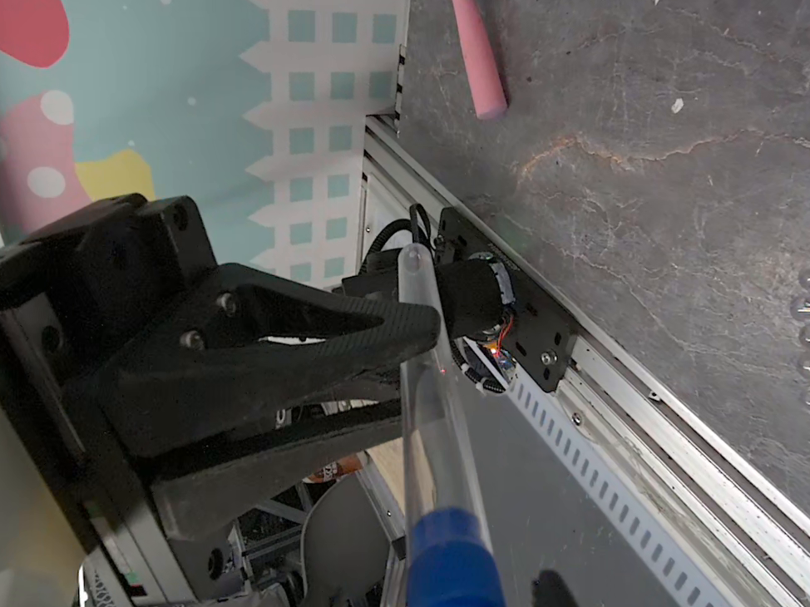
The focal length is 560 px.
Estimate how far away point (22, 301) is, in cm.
13.0
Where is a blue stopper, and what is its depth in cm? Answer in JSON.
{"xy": [453, 581], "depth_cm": 8.4}
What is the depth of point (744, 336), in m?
0.314
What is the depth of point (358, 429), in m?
0.149
